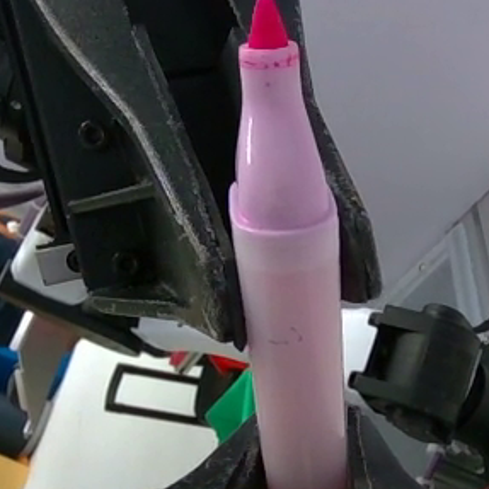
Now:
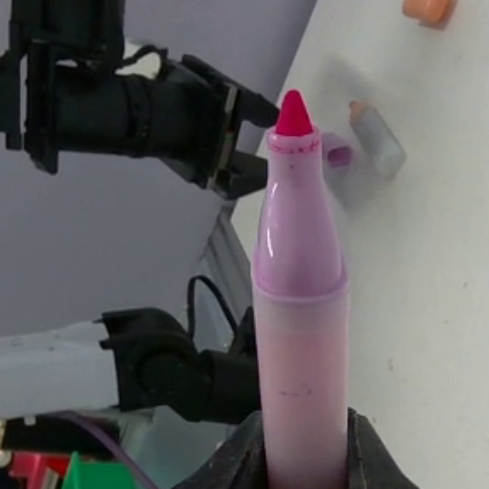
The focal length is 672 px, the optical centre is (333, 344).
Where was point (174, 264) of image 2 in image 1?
[427, 220]
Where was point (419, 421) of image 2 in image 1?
out of view
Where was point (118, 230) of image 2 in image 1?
[387, 168]
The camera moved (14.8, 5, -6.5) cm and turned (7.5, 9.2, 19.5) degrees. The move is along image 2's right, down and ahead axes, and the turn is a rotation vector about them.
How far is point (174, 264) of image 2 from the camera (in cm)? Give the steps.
Same point in image 1: (427, 220)
Lens distortion: small
With the camera's turn undone = (427, 220) rotated by (-7.5, -9.2, -19.5) degrees = (289, 303)
Disparity in x = 289 − 174 = 115 px
Pixels from centre = 289 − 333 = -44 px
Depth = (focal length × move right − pixels from centre × move ahead) / disparity = (672 × 14.8 − (-44) × (-6.5)) / 115 = (9945.6 − 286) / 115 = 9659.6 / 115 = 84.0 cm
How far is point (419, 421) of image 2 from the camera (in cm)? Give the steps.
Same point in image 1: out of view, so can't triangulate
Depth by eye ≈ 42.6 cm
